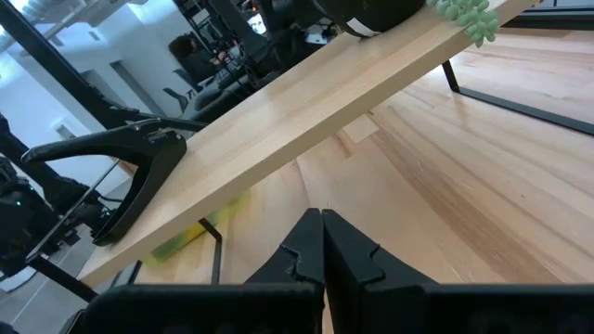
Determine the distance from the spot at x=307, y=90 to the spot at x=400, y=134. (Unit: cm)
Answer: Best guess: 19.3 cm.
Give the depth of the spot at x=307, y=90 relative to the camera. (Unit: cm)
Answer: About 26.0 cm from the camera.
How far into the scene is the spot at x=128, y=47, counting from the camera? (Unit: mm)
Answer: About 3762 mm from the camera.
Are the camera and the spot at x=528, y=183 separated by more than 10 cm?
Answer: yep
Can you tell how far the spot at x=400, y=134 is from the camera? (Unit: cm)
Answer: 40.2 cm.
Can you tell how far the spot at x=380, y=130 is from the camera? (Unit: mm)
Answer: Approximately 439 mm.
